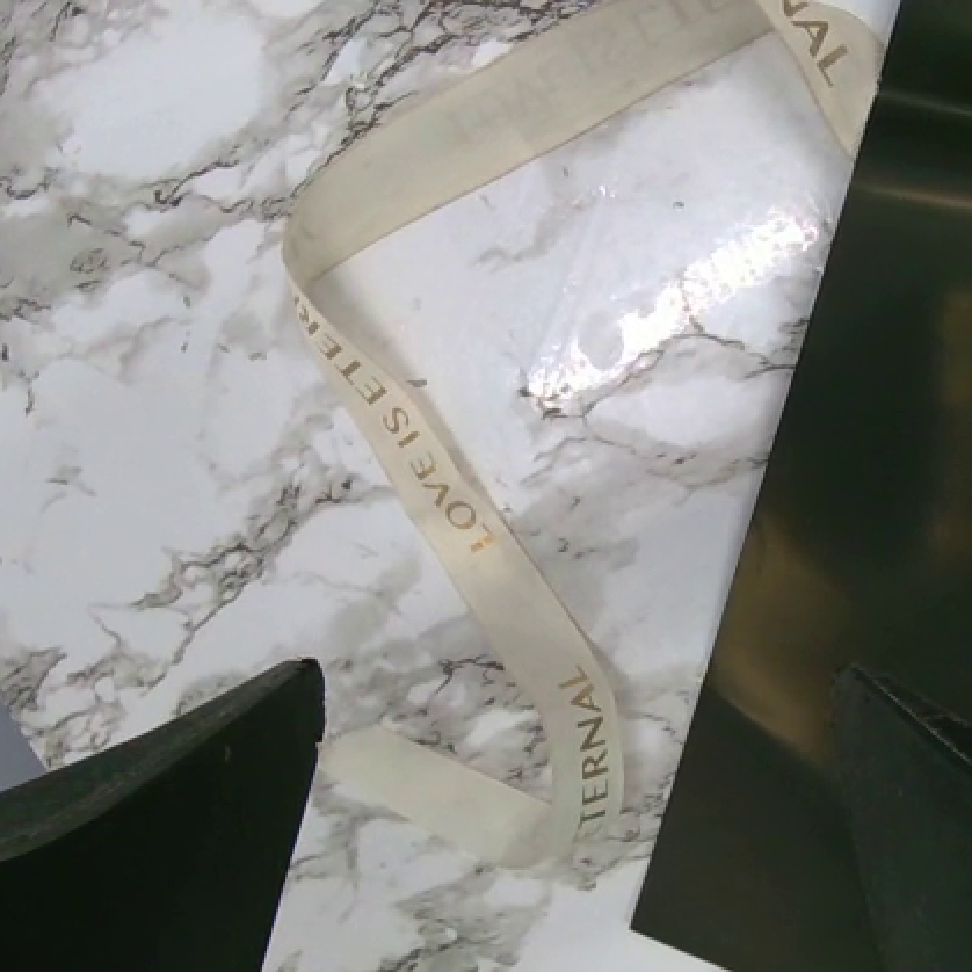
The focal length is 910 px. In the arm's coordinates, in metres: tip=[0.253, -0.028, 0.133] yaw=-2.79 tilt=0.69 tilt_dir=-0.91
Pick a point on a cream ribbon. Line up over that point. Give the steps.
Cream ribbon: at (576, 75)
Going straight down, the gripper lands at: (690, 542)
Gap right in the image ≈ -0.030 m
Gap up in the image ≈ 0.124 m
Image right, in the arm's axes = (cos(yaw), sin(yaw)) = (cos(-2.79), sin(-2.79)) = (-0.939, -0.344)
Image up, in the arm's axes = (-sin(yaw), cos(yaw)) = (0.344, -0.939)
Move = gap right × image right + gap up × image up = -0.030 × (-0.939, -0.344) + 0.124 × (0.344, -0.939) = (0.071, -0.106) m
Goal = tip + move = (0.253, -0.028) + (0.071, -0.106) = (0.324, -0.134) m
Length of the move = √(0.071² + (-0.106)²) = 0.128 m
Lined up to begin with (within 0.02 m)? 0.128 ≥ 0.02, so no
